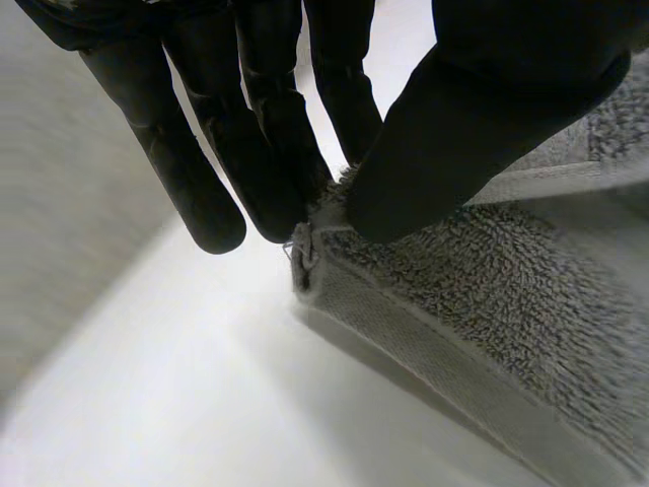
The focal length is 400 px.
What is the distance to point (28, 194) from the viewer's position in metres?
0.52

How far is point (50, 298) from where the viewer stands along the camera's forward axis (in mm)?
563

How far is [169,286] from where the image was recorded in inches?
20.03

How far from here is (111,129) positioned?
1.826 feet

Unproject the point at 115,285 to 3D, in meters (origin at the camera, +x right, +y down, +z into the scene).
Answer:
(-0.321, 0.059, 0.604)

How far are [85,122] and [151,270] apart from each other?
220 millimetres

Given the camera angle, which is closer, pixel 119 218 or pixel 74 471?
pixel 74 471

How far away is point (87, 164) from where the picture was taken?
551 mm

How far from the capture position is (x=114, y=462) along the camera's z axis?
360 millimetres

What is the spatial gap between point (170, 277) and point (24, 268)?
8.12 inches

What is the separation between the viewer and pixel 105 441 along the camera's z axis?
0.38m

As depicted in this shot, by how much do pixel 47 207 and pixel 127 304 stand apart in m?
0.17

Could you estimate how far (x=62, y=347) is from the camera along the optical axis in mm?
575

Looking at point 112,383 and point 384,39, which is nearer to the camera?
point 112,383

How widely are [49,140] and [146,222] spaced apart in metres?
0.17

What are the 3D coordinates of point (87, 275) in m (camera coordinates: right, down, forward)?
(-0.352, 0.042, 0.584)

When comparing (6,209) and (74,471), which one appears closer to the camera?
(74,471)

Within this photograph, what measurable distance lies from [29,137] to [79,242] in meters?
0.15

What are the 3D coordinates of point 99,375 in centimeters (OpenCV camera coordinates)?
(-26.7, 15.3, 46.8)

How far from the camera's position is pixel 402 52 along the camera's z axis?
56.8 centimetres

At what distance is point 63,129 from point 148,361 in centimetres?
33.5
